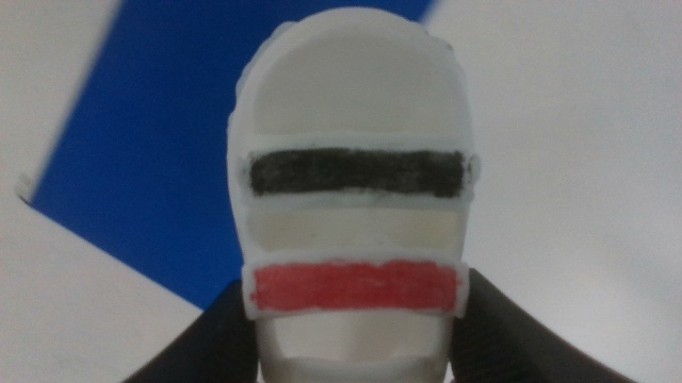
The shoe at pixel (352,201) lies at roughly 3.7 inches from the camera.
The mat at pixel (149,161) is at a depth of 8.5 inches.
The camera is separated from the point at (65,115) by 8.4 inches.
